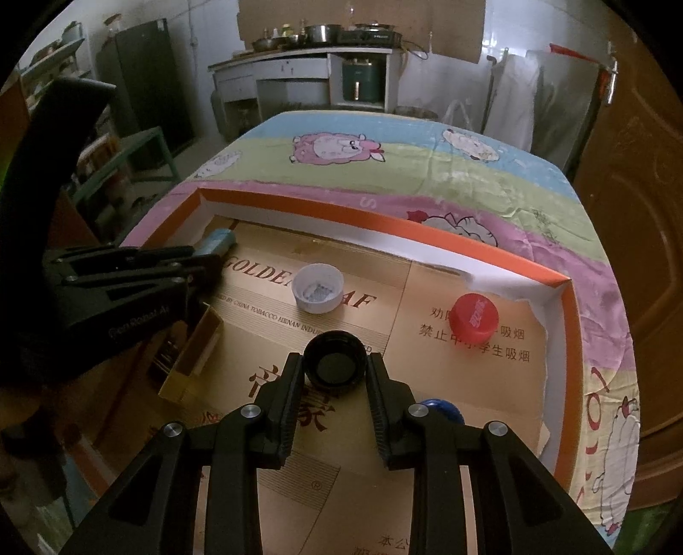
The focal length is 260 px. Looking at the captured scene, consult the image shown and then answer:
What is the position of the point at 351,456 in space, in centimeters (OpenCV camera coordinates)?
(0.7, 7.7, 10.8)

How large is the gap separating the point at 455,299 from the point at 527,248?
10.7cm

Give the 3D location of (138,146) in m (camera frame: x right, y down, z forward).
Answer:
(-1.012, -0.750, 0.905)

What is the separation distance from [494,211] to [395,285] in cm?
14.5

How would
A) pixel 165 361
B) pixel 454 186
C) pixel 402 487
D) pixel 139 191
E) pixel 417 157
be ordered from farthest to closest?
1. pixel 139 191
2. pixel 417 157
3. pixel 454 186
4. pixel 165 361
5. pixel 402 487

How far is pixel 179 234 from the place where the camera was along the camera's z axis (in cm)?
19.0

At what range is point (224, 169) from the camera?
11.02 inches

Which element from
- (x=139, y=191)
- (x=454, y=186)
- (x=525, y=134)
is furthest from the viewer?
(x=139, y=191)

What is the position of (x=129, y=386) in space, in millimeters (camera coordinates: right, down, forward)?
(-140, 63, 129)

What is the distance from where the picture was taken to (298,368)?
107mm

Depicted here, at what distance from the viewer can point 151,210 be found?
9.54 inches

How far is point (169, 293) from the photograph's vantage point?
0.090 m

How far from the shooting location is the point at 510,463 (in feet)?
0.168

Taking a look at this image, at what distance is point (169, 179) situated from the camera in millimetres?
1310

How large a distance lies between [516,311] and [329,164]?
0.232 m

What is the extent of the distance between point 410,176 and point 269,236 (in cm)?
15.6

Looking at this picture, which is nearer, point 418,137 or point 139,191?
point 418,137

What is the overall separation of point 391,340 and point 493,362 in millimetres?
62

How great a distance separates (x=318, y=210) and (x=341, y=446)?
143 millimetres

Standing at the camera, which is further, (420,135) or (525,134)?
(525,134)

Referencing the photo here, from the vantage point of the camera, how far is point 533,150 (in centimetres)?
92.3

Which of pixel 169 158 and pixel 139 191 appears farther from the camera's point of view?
pixel 139 191

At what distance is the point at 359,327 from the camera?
0.483ft
